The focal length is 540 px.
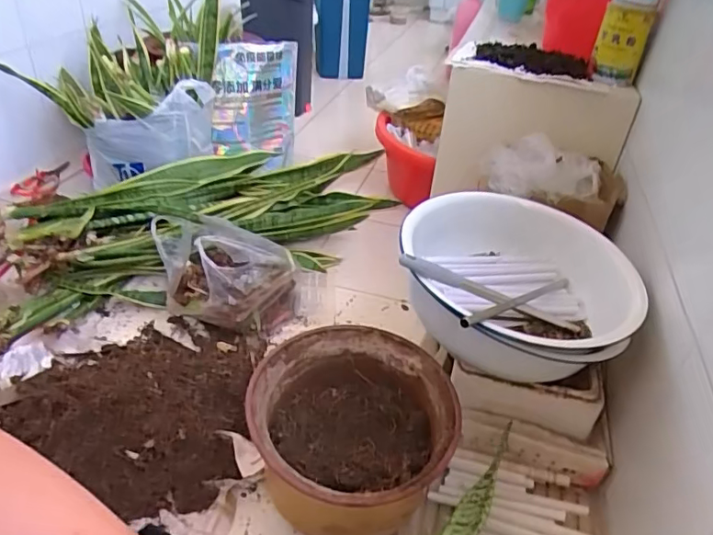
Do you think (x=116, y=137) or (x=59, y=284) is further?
(x=116, y=137)

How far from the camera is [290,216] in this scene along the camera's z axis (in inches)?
47.37

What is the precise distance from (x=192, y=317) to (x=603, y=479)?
0.739m

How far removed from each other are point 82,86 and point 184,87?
25.9cm

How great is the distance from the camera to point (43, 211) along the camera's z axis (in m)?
1.083

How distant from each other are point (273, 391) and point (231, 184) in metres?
0.640

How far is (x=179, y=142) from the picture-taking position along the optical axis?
1.255 m

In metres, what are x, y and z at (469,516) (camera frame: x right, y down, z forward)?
(0.133, 0.293, 0.633)

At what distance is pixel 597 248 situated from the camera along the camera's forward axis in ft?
2.912

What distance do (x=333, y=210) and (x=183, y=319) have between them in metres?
0.395

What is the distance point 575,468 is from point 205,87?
1.087 metres

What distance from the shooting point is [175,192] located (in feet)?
3.896

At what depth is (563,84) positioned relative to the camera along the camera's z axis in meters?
1.129

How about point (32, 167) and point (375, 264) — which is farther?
point (32, 167)

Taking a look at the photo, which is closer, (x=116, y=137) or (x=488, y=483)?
(x=488, y=483)

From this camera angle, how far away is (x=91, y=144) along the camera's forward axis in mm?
1267

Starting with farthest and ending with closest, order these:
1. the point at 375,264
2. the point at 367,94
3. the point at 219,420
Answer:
1. the point at 367,94
2. the point at 375,264
3. the point at 219,420

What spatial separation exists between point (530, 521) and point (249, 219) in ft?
2.517

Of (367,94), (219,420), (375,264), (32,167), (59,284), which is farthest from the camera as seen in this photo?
(367,94)

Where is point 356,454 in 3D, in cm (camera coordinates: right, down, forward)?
(0.2, 23.7, 69.1)

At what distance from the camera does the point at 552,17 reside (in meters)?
1.390

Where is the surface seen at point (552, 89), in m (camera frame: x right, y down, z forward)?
(0.421, -0.380, 1.140)

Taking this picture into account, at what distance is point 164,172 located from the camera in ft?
3.971
